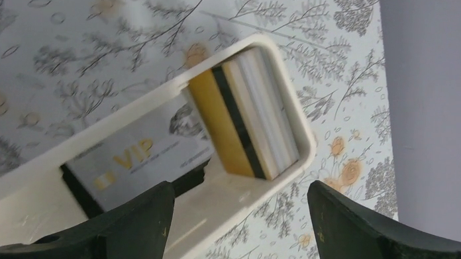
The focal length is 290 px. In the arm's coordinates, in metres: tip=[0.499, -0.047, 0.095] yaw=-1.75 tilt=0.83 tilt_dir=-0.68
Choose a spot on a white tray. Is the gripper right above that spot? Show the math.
White tray: at (23, 208)
Spot straight below the gripper: (195, 162)
Error right in the picture ~ -0.110 m
Error up in the picture ~ -0.021 m
Picture right, in the arm's axes = (cos(yaw), sin(yaw)) = (cos(-1.75), sin(-1.75)) = (-0.178, -0.984)
Picture up, in the arm's axes = (-sin(yaw), cos(yaw)) = (0.984, -0.178)
Move = error right * picture right + error up * picture up = -0.110 * (-0.178, -0.984) + (-0.021) * (0.984, -0.178) = (-0.001, 0.112) m
New position = tip + move = (0.499, -0.047) + (-0.001, 0.112) = (0.498, 0.065) m
Distance to move = sqrt((-0.001)**2 + 0.112**2) = 0.112 m
Lined up (within 0.02 m)? 0.112 >= 0.02, so no
